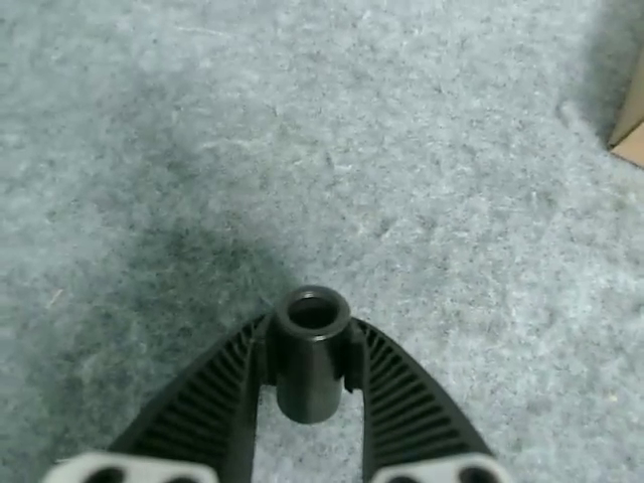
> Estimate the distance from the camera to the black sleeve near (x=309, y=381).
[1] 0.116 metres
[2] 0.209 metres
[1] 0.116 metres
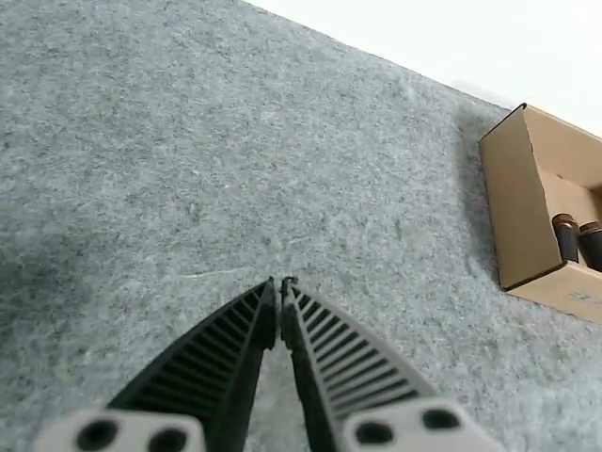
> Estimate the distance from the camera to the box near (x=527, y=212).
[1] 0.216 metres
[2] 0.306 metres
[2] 0.306 metres
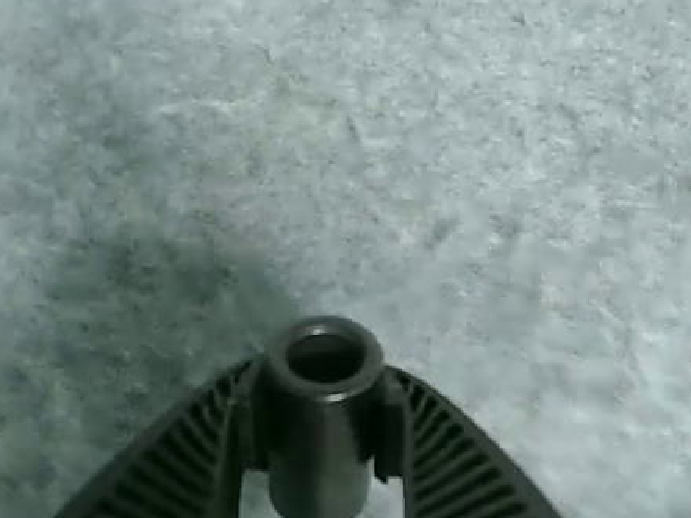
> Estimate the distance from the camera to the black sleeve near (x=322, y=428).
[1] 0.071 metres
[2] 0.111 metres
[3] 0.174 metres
[2] 0.111 metres
